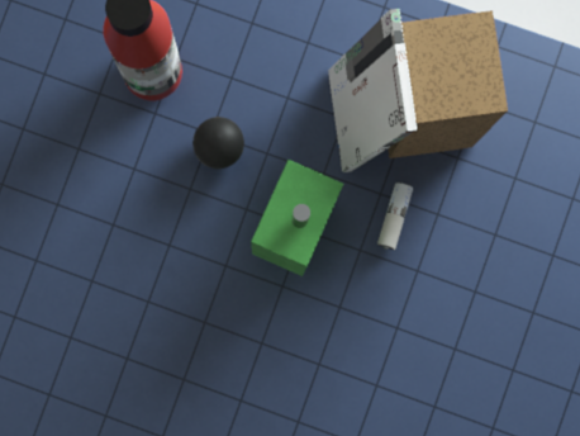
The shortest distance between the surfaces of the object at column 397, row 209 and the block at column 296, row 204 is 4.0 cm.
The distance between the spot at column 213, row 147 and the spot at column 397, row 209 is 14.9 cm.
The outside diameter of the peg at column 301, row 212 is 1.2 cm.
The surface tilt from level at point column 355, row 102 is 74 degrees.
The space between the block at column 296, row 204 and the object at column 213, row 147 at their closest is 3.8 cm.
